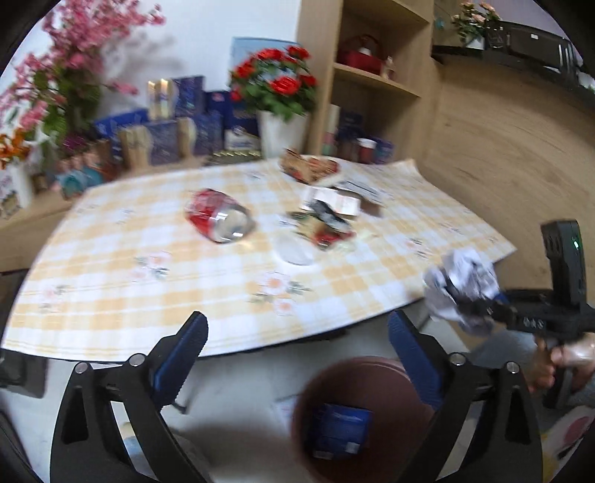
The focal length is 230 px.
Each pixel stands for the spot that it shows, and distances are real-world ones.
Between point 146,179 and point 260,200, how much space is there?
0.359m

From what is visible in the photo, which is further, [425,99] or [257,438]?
[425,99]

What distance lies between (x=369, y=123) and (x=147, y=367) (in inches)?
48.40

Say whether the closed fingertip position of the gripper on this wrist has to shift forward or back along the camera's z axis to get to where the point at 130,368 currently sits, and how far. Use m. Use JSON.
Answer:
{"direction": "back", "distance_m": 0.074}

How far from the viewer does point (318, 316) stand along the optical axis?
24.9cm

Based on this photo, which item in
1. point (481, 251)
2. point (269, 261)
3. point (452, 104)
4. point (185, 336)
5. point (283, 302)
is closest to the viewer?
point (185, 336)

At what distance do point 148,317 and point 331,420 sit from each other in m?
0.443

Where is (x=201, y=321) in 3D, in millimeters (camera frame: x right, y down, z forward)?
(-45, 35, 99)

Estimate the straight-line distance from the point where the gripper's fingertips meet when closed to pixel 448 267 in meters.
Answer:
0.146

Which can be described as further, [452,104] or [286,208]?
[452,104]

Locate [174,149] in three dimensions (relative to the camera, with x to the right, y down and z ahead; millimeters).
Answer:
(-437, -352, 687)

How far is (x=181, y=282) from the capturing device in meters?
0.261

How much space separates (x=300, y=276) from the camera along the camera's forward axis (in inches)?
11.69

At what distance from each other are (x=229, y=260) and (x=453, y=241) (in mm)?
465

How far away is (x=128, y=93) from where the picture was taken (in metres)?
0.529

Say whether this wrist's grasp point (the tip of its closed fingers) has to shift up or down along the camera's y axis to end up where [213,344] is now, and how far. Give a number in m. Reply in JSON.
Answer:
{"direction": "down", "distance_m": 0.063}

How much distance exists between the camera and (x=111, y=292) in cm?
22.4

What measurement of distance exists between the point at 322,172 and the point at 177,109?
1.916 ft

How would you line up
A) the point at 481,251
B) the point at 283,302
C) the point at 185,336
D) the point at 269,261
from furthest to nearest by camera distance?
1. the point at 481,251
2. the point at 269,261
3. the point at 283,302
4. the point at 185,336

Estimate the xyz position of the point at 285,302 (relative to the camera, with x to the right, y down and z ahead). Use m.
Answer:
(-0.011, 0.064, 0.260)

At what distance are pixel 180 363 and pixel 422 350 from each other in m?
0.095

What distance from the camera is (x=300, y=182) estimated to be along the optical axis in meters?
0.562

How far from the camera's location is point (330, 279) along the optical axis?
29.7cm

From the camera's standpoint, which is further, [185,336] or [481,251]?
[481,251]

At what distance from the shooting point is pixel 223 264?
298 millimetres

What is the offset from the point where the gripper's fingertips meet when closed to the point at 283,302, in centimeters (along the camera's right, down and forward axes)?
(-1.4, 2.9, 13.0)

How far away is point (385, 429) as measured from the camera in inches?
14.55
